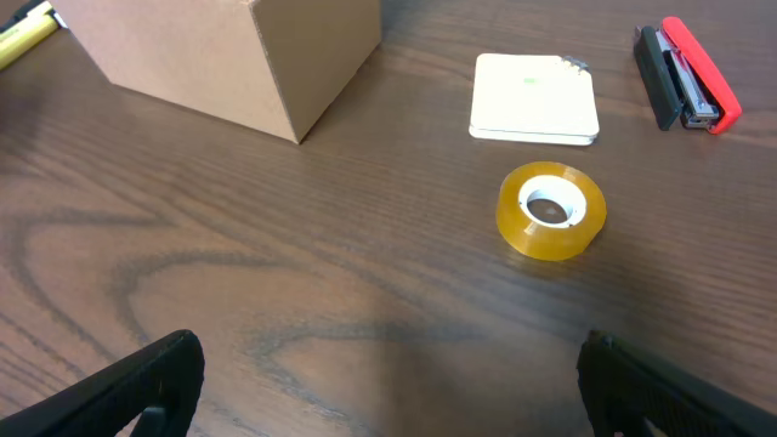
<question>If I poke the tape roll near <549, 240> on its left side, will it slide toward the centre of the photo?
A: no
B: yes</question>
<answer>A</answer>
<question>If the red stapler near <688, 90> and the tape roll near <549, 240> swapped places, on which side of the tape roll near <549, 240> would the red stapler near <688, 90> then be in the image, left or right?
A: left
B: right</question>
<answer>A</answer>
